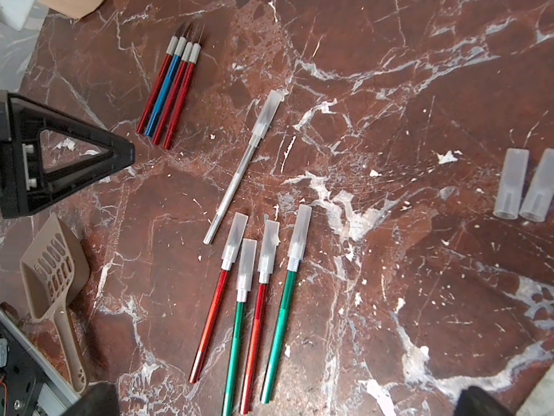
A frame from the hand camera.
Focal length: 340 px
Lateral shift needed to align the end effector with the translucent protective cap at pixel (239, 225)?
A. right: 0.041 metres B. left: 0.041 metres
B
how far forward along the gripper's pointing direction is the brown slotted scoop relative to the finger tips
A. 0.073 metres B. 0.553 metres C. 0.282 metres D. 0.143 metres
C
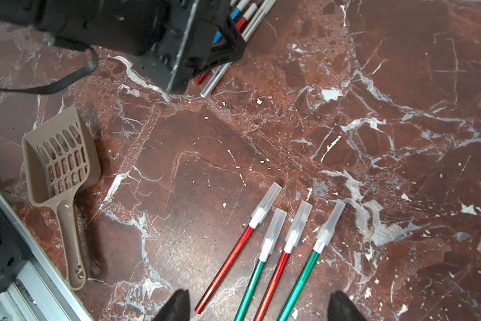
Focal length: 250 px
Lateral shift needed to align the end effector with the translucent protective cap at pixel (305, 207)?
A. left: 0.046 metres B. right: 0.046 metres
B
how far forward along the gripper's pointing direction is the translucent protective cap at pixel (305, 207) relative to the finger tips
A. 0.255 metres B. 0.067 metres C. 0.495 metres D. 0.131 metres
D
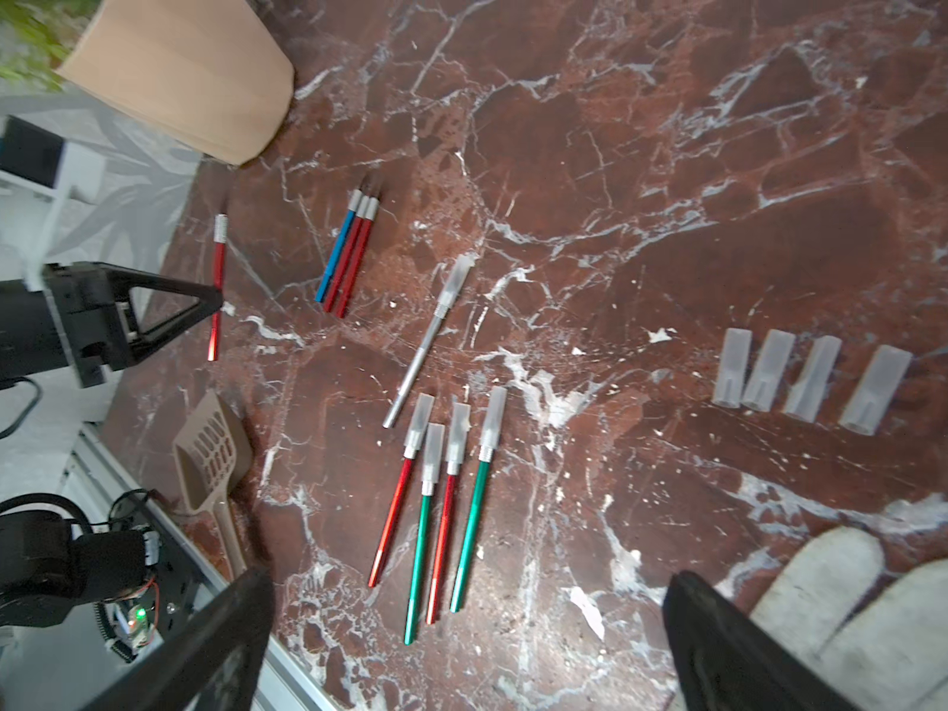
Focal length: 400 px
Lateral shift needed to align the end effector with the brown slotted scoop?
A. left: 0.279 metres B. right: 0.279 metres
A
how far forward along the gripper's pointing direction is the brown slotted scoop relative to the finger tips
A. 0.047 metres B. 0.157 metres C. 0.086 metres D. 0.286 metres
D
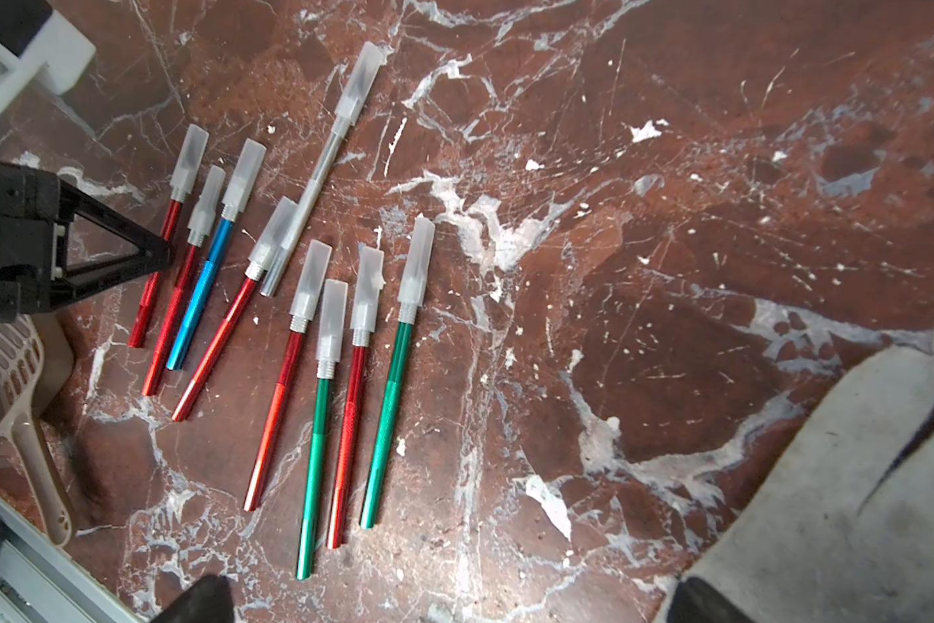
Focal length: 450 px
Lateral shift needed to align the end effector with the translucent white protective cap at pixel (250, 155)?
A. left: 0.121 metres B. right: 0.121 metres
A
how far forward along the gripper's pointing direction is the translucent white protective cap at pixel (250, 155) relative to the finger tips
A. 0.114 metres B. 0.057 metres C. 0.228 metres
C
